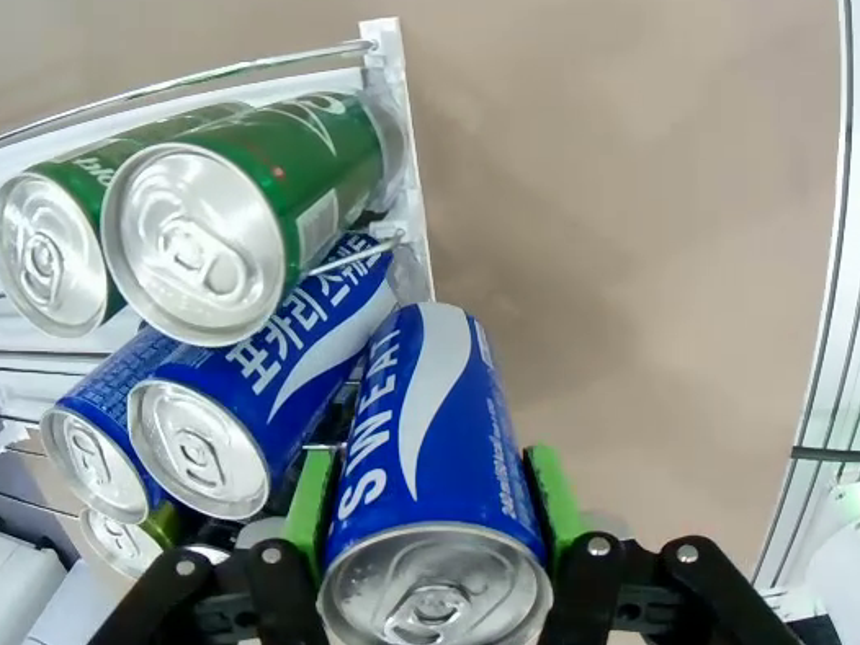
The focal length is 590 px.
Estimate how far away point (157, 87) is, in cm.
25.7
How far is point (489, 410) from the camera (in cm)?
14.9
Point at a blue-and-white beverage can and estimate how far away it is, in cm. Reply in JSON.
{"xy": [425, 469], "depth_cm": 11.9}
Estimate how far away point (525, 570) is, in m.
0.106
